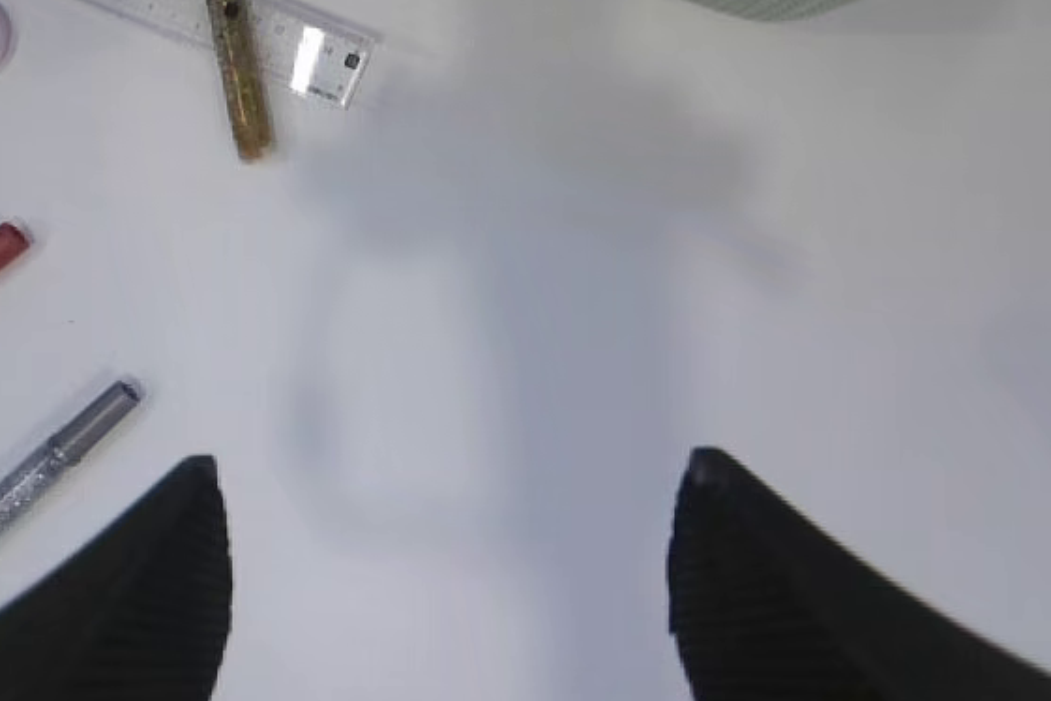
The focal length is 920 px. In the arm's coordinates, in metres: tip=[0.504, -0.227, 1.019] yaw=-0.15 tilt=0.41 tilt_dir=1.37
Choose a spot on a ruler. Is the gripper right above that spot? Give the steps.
Ruler: pixel (315, 53)
Going straight down, the gripper lands at: (423, 338)
Error right in the picture ≈ -0.041 m
Error up in the picture ≈ 0.108 m
Picture right, in the arm's axes = (cos(yaw), sin(yaw)) = (cos(-0.15), sin(-0.15)) = (0.989, -0.149)
Picture up, in the arm's axes = (-sin(yaw), cos(yaw)) = (0.149, 0.989)
Move = error right · picture right + error up · picture up = -0.041 · (0.989, -0.149) + 0.108 · (0.149, 0.989) = (-0.024, 0.113) m
New position = tip + move = (0.504, -0.227) + (-0.024, 0.113) = (0.480, -0.114) m
Distance to move = √((-0.024)² + 0.113²) = 0.116 m
Lined up (within 0.02 m)? 0.116 ≥ 0.02, so no
